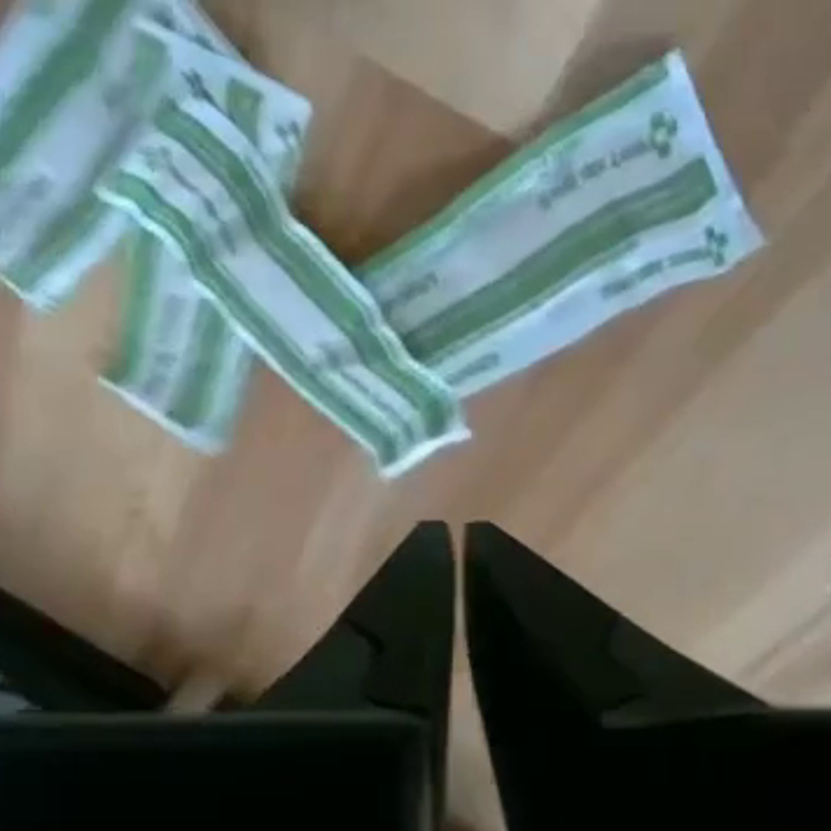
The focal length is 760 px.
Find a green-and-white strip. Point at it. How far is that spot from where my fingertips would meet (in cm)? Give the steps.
Where the fingertips would meet: pixel (466, 548), depth ≈ 10.9 cm
Green-and-white strip: pixel (194, 185), depth ≈ 14.7 cm
Ahead = object depth - fingertip depth = 14.7 - 10.9 = 3.8 cm
Right of the fingertips ≈ -4.9 cm
Down from the fingertips ≈ -6.4 cm
Total distance = √(ahead² + right² + down²) = √(3.8² + (-4.9)² + (-6.4)²) = 8.9 cm
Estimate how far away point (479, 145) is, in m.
0.130
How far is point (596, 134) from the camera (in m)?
0.123
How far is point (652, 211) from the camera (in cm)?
12.6
